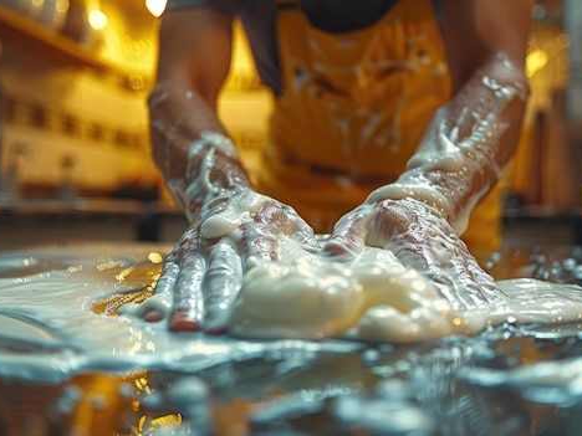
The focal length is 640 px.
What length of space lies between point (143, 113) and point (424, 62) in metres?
2.77

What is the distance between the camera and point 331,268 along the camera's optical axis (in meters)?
0.39

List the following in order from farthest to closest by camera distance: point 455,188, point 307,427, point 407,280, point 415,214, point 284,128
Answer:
point 284,128 → point 455,188 → point 415,214 → point 407,280 → point 307,427

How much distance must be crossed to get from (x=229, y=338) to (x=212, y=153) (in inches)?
17.7

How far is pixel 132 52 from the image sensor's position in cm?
358

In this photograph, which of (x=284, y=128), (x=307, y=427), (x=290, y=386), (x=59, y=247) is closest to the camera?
(x=307, y=427)

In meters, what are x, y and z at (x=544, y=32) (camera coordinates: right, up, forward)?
(1.23, 0.90, 3.08)

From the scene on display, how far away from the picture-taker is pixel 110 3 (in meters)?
3.35

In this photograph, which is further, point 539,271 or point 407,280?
point 539,271

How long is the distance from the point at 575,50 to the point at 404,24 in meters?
1.91

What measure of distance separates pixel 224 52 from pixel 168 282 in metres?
0.64

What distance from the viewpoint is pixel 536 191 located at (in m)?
2.98

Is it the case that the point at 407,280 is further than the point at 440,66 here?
No

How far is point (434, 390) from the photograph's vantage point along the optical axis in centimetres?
28

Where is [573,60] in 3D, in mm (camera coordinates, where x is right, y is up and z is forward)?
(1201, 671, 2686)

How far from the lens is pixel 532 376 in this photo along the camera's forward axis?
0.29 meters

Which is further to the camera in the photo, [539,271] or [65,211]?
[65,211]

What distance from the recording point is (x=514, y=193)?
3.17 metres

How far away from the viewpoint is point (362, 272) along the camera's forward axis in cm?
39

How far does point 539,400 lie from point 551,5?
3.13 m

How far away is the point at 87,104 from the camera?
3.15 m

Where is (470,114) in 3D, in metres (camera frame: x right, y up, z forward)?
(0.21, 0.12, 0.76)

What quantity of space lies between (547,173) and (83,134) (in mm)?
2161
